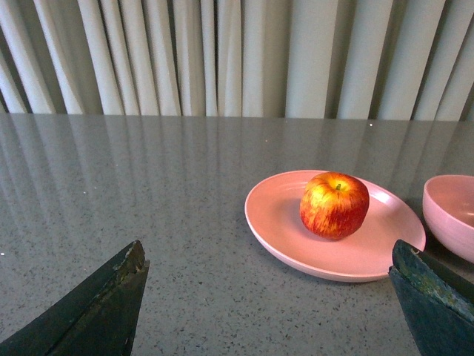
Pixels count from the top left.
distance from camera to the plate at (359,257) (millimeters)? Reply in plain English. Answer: The plate at (359,257) lies at roughly 307 millimeters from the camera.
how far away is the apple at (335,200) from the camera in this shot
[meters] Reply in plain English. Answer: In camera coordinates, the apple at (335,200) has a depth of 0.292 meters.
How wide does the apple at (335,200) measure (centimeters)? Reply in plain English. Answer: A gripper closing on the apple at (335,200) needs an opening of about 6.5 centimeters.
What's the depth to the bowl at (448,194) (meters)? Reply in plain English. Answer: In this image, the depth of the bowl at (448,194) is roughly 0.359 meters.
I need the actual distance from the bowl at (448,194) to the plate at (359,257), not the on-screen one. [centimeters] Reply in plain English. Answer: Going straight from the bowl at (448,194) to the plate at (359,257) covers 15.5 centimeters.
